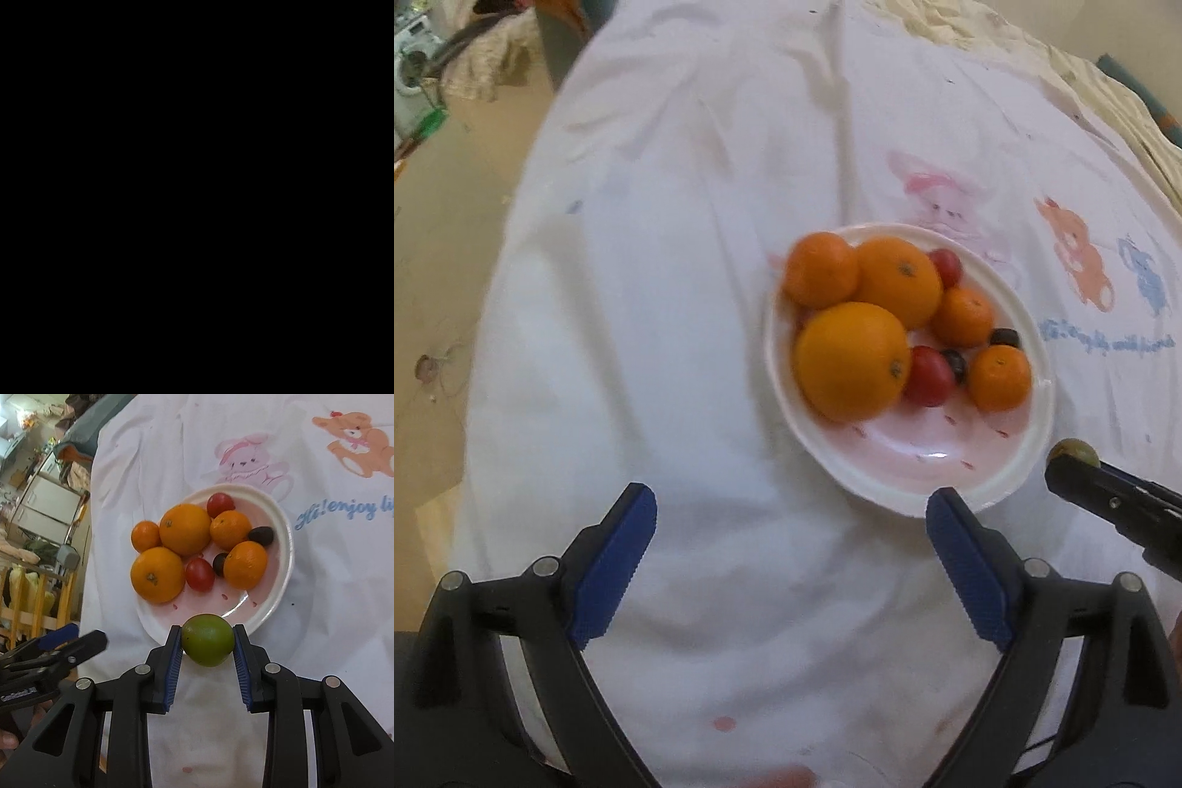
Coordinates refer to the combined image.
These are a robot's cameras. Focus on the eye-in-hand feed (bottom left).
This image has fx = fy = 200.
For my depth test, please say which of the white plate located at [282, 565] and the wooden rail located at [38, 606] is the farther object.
The wooden rail is further.
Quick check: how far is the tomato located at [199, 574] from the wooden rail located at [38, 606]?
It's about 161.6cm.
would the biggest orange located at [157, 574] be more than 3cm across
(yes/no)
Yes.
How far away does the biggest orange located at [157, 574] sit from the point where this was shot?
Approximately 20.4cm.
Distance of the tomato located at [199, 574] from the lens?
Looks like 20.5cm.
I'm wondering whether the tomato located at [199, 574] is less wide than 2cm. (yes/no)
No.
